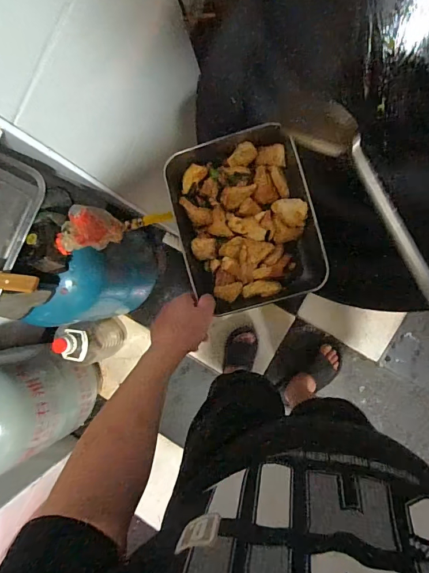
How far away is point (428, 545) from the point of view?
0.867 ft

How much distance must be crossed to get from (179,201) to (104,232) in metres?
0.221

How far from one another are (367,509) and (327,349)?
989 millimetres

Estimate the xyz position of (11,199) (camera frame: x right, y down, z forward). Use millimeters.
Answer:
(-384, -164, 733)

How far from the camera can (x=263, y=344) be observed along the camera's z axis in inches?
50.59

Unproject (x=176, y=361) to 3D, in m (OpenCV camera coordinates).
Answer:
(-0.050, 0.098, 0.510)

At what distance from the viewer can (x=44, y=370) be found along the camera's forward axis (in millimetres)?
1065

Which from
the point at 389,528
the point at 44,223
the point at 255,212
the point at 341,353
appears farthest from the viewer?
the point at 341,353

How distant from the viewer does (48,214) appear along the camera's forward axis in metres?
0.780

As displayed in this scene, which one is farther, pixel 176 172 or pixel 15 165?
pixel 15 165

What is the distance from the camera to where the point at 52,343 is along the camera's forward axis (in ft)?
3.575

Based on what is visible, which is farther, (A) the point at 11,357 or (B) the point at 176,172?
(A) the point at 11,357

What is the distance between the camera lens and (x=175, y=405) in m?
1.310

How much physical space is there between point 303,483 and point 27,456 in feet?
3.230

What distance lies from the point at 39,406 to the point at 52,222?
51.9cm

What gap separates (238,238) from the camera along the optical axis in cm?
59.1

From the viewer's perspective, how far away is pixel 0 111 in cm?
45.4

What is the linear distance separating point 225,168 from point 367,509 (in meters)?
0.461

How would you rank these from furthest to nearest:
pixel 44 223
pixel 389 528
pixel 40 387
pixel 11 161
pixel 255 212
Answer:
pixel 40 387 → pixel 44 223 → pixel 11 161 → pixel 255 212 → pixel 389 528

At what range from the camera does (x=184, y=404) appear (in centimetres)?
131.2

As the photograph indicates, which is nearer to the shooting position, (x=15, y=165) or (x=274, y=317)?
(x=15, y=165)

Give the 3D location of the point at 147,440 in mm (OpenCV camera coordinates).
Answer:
(-77, 177, 450)

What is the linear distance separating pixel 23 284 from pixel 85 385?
686 millimetres
